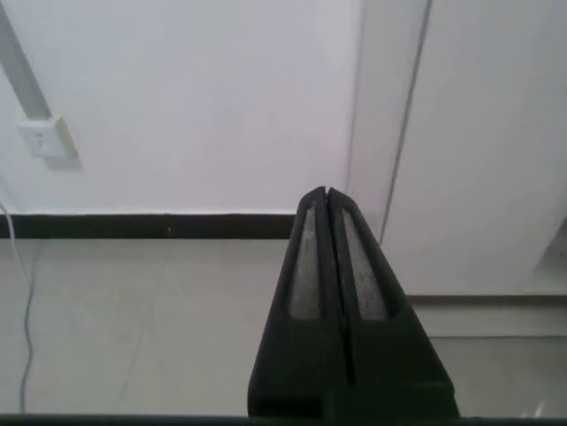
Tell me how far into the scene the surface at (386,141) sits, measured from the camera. Roughly 0.421 m.
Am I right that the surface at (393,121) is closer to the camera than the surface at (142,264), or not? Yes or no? Yes.
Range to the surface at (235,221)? Roughly 0.745 m.
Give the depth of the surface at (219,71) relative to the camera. Roughly 0.582 m.
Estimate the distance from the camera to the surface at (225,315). Roughly 0.663 m.
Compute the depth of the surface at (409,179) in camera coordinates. Roughly 0.412 m.
